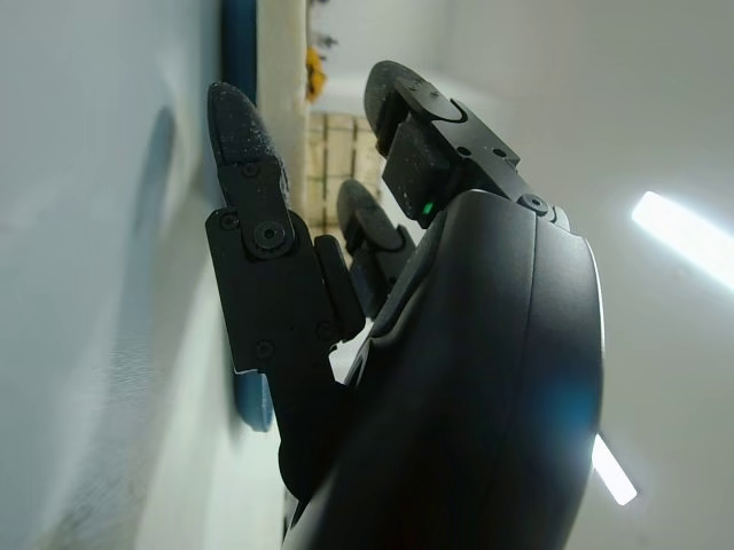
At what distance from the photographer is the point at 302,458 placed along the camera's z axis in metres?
0.066

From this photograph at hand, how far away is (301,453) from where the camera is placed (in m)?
0.067
